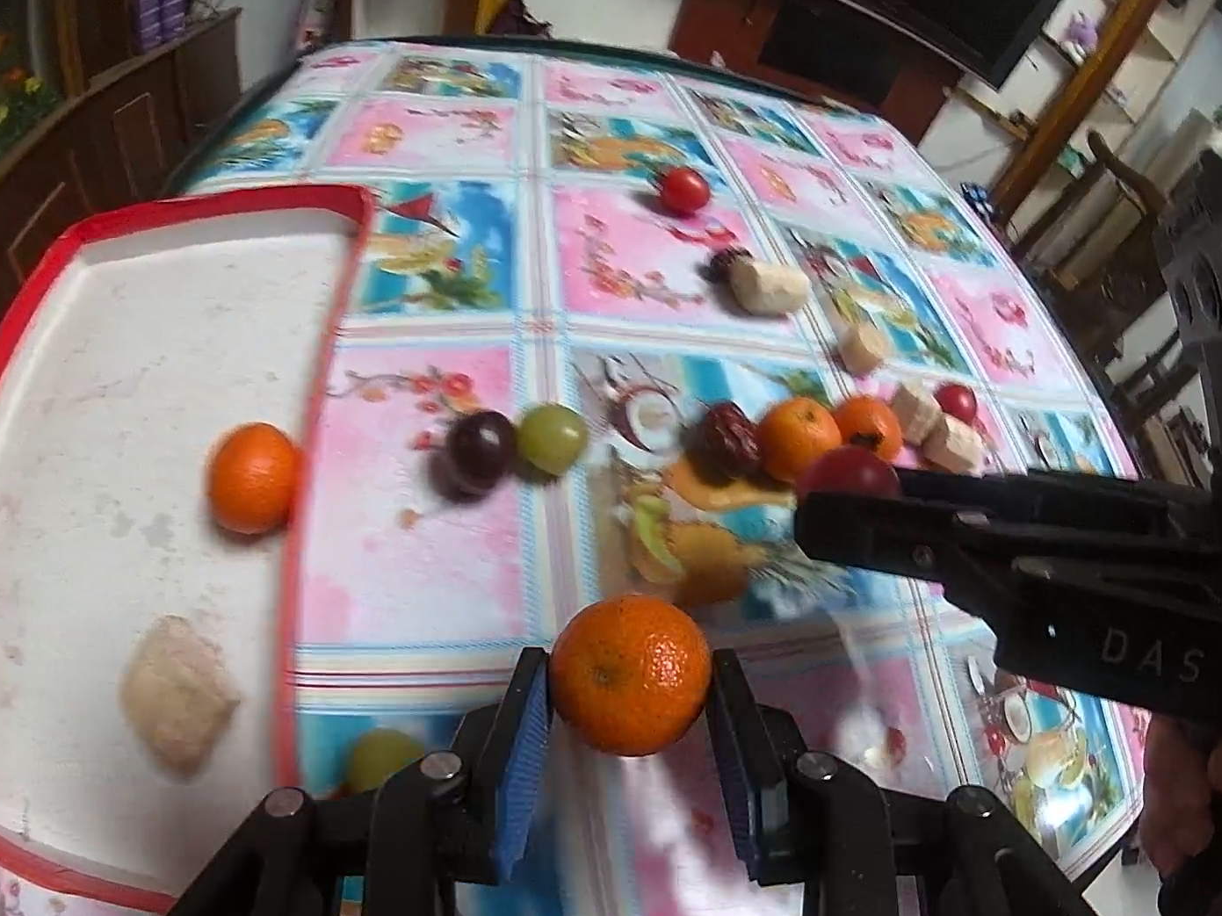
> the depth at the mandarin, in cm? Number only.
10.2
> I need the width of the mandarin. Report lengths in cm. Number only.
3.4
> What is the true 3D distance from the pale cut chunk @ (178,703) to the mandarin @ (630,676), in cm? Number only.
11.7
